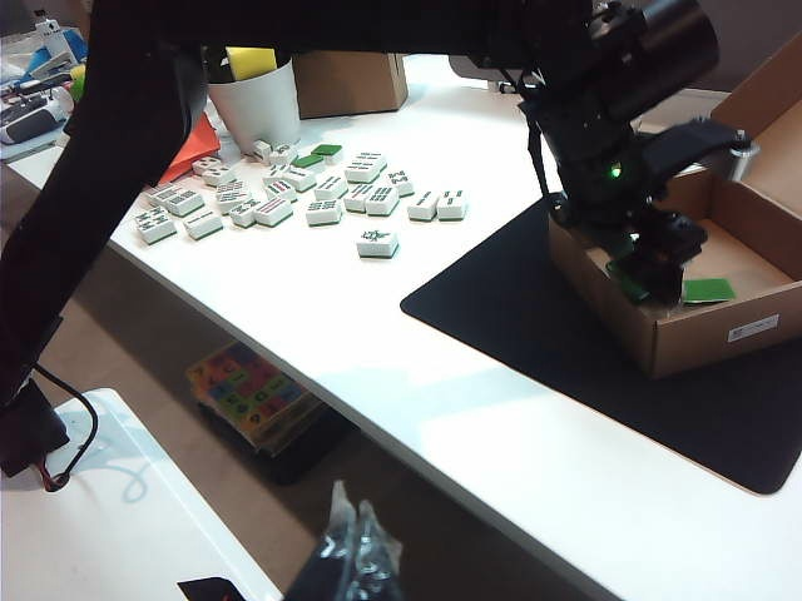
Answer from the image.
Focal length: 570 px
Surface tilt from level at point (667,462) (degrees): 0
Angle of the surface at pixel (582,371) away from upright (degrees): 89
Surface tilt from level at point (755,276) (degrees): 1
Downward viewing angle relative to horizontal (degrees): 37
